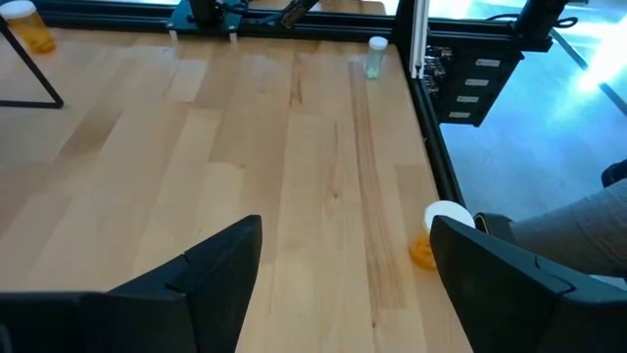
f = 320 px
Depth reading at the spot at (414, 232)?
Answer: I'd say 352 mm.
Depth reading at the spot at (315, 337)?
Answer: I'd say 281 mm.
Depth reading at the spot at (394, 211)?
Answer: I'd say 368 mm.
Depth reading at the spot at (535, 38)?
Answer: I'd say 583 mm.
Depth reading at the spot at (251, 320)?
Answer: I'd say 287 mm.
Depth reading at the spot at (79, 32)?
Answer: I'd say 568 mm.
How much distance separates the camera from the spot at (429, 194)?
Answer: About 387 mm.
